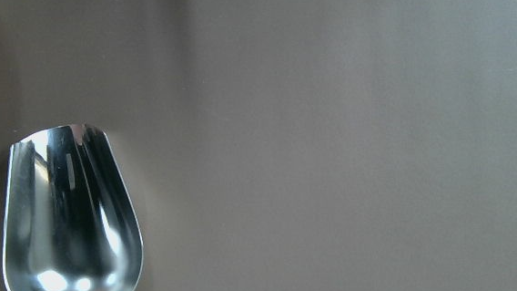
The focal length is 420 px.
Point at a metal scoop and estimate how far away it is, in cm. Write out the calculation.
Pixel: (71, 233)
Edges: (3, 260), (142, 260)
Span in pixels = 142 - 3 = 139 px
Physical span ≈ 9.6 cm
Depth = focal length · physical span / span in pixels = 420 · 9.6 / 139 = 29.0 cm
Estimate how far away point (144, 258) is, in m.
0.335
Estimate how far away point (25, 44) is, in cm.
32.1
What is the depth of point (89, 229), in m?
0.305
